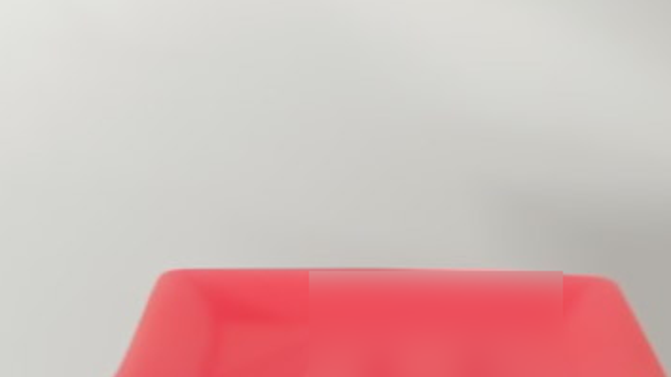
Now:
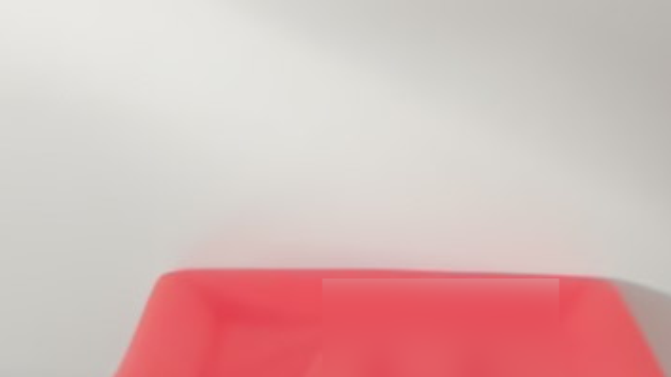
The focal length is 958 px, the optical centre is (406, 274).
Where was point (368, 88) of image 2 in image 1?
[377, 44]
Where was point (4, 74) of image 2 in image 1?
[168, 36]
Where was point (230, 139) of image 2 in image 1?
[296, 74]
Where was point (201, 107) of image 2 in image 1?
[280, 55]
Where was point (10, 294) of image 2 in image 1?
[165, 168]
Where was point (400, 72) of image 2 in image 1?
[396, 35]
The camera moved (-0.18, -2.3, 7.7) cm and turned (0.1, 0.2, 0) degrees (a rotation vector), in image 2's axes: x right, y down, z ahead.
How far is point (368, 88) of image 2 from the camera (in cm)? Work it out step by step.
In image 1: (377, 44)
Lens distortion: small
With the camera's turn undone = (377, 44) rotated by (-0.1, -0.2, 0) degrees = (374, 46)
Disparity in y = 46 - 88 = -42 px
Pixels from centre = 46 - 274 = -228 px
Depth = (focal length * move down - pixels from centre * move ahead) / disparity = (958 * (-2.3) - (-228) * 7.7) / (-42) = (-2203.4 - (-1755.6)) / (-42) = -447.8 / (-42) = 10.7 cm
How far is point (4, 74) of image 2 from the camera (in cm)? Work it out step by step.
In image 1: (168, 36)
Lens distortion: small
With the camera's turn undone = (168, 36) rotated by (-0.1, -0.2, 0) degrees = (165, 38)
Disparity in x = 165 - 4 = 161 px
Pixels from centre = 165 - 406 = -241 px
Depth = (focal length * move right - pixels from centre * move ahead) / disparity = (958 * (-0.18) - (-241) * 7.7) / 161 = (-172.44 - (-1855.7)) / 161 = 1683.26 / 161 = 10.5 cm
